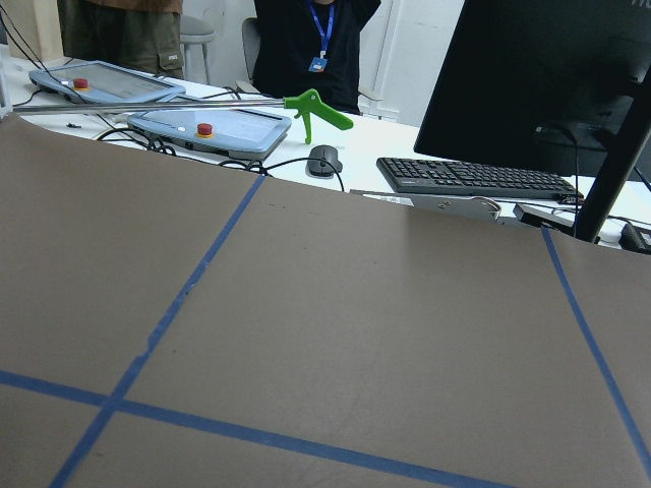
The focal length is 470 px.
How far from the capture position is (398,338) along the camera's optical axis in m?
0.436

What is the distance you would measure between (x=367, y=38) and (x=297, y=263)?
6.841 feet

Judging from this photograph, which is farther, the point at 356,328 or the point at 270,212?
the point at 270,212

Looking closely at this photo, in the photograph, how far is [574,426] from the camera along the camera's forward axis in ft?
1.256

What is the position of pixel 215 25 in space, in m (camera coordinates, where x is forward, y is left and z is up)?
(2.293, 0.544, 1.057)

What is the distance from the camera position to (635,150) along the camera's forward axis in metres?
0.653

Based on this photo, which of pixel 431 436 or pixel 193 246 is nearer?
pixel 431 436

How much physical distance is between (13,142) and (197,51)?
6.041 feet

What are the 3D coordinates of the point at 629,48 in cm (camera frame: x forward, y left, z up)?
(64.9, -41.9, 27.0)

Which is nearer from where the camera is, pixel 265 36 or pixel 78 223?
pixel 78 223

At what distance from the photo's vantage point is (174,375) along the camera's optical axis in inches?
14.17

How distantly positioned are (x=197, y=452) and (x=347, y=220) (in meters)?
0.354

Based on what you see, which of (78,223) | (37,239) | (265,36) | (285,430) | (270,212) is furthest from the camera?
(265,36)

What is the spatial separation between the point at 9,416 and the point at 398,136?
1.045 metres

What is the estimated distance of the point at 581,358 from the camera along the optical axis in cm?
45.4

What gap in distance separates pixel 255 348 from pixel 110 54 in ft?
5.032

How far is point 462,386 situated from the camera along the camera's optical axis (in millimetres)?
399

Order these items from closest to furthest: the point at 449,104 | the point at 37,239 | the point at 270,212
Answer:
the point at 37,239, the point at 270,212, the point at 449,104

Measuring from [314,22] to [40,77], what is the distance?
3.538 feet

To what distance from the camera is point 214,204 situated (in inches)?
22.88

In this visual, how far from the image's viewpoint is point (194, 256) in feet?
1.599

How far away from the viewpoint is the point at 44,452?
0.968 feet

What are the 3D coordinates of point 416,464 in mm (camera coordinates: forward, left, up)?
(332, -63, -157)
